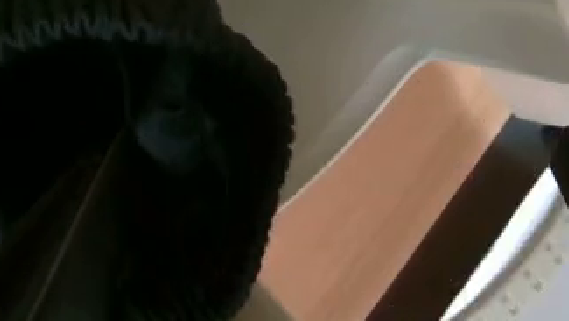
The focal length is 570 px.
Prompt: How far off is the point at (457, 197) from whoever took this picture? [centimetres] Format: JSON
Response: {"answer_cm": 62.8}

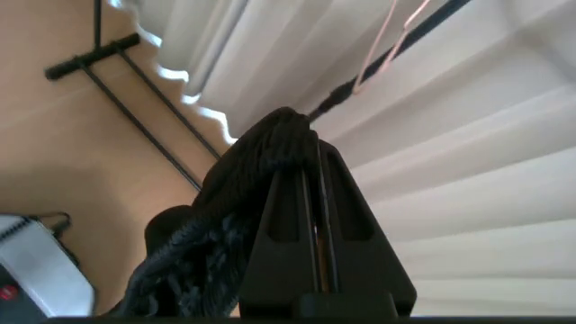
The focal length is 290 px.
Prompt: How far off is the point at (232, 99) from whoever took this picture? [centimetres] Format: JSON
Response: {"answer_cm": 126.9}

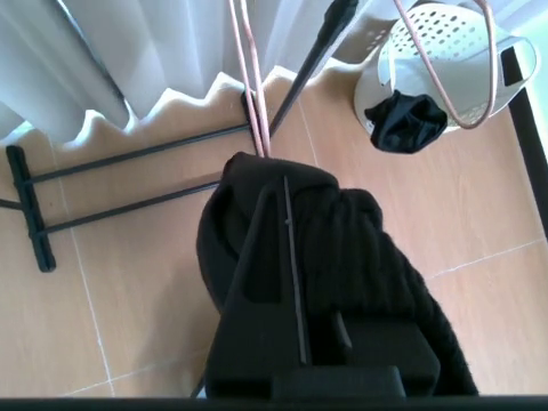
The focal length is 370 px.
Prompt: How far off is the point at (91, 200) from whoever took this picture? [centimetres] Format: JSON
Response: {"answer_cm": 121.7}

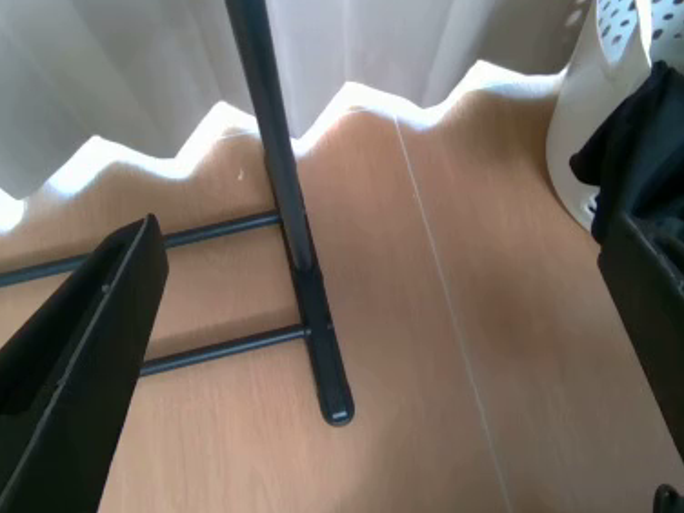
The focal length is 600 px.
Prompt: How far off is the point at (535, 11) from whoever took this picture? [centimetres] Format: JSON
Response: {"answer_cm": 78.8}

